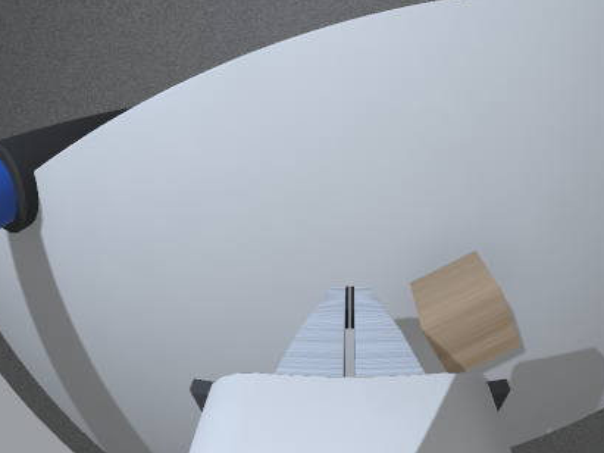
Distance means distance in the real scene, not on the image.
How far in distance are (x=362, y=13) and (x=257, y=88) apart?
94.5 cm

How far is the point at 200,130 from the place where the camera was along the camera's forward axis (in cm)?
20.5

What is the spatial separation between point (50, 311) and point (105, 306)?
0.110m

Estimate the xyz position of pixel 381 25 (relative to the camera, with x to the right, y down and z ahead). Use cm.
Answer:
(4.2, -11.4, 16.4)

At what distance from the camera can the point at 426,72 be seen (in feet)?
0.559

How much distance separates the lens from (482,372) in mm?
259

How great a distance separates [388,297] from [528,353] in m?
0.158

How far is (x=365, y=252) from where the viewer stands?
0.732 ft

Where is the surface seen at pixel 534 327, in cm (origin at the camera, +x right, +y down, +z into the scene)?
(19.6, 9.2, 23.2)

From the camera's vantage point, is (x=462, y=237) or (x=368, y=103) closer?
(x=368, y=103)

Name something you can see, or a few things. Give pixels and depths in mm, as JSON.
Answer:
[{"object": "cube", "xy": [463, 314], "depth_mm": 173}]

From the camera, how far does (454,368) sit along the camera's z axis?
0.192 metres

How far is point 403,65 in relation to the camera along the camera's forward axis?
171 millimetres

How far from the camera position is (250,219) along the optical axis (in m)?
0.225

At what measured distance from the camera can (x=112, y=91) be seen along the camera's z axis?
1.124 metres

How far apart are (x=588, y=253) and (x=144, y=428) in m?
0.560
